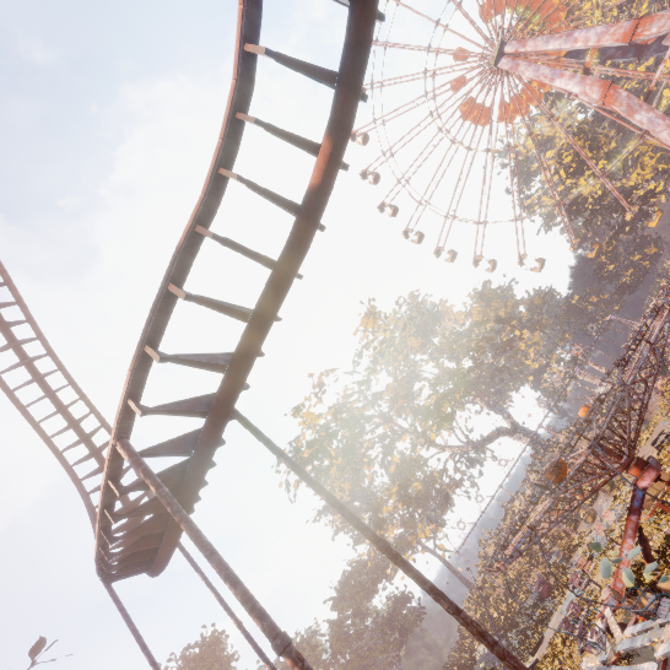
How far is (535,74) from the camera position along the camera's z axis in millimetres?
39403

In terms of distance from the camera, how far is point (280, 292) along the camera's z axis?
6.00 m

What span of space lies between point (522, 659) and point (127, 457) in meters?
25.9

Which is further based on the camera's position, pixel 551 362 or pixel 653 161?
pixel 551 362

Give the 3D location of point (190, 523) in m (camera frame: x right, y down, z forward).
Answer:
(-1.95, 2.56, 5.18)

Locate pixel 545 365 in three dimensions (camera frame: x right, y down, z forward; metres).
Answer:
(36.74, 5.50, 67.67)

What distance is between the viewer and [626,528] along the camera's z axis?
1115 centimetres

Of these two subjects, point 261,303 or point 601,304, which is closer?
point 261,303

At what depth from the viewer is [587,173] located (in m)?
49.3

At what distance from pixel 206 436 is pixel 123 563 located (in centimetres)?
510

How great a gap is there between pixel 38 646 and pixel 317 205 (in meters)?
14.5

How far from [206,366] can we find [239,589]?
10.1 feet

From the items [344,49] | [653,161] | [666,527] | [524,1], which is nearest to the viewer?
[344,49]

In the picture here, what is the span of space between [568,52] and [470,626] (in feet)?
173

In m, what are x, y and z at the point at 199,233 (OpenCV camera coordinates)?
(-1.88, -1.38, 5.59)

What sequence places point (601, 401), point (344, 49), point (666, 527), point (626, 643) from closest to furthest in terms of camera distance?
point (344, 49), point (601, 401), point (626, 643), point (666, 527)

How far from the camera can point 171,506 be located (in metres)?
5.36

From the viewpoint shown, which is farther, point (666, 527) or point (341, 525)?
point (341, 525)

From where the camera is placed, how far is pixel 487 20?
44.3 meters

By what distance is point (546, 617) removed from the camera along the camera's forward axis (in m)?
21.5

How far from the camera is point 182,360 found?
582cm

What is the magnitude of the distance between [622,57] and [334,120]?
4882 centimetres

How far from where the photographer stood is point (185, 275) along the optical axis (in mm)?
5702
